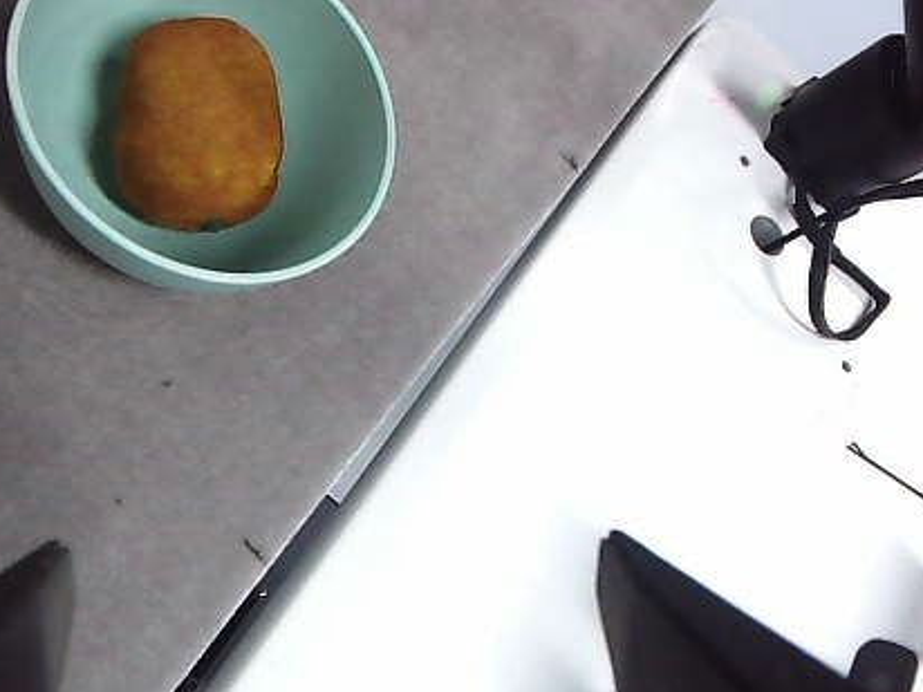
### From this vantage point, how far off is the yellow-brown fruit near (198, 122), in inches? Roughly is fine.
I'd say 12 in.

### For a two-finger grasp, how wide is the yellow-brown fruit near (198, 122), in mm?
About 52 mm, judging by the image.

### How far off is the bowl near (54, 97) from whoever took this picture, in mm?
Estimated at 330 mm.

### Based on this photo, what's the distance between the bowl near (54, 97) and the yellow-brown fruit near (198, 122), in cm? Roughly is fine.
Roughly 5 cm.

